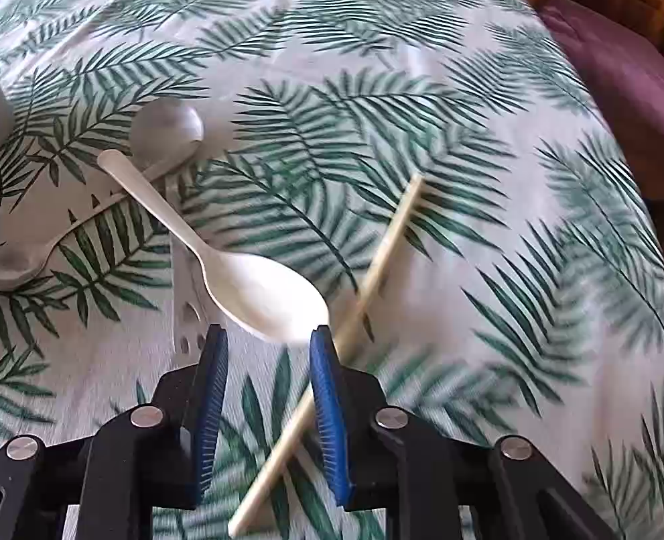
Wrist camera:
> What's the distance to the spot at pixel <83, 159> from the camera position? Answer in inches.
Around 8.0 in
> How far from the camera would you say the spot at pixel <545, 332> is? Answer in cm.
Around 18.3 cm
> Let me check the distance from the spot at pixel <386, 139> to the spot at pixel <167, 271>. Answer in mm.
Around 147 mm
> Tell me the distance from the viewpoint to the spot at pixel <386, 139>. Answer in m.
Around 0.238 m
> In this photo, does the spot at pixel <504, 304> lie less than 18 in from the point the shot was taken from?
Yes
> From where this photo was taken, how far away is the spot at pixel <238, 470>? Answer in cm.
Around 13.7 cm
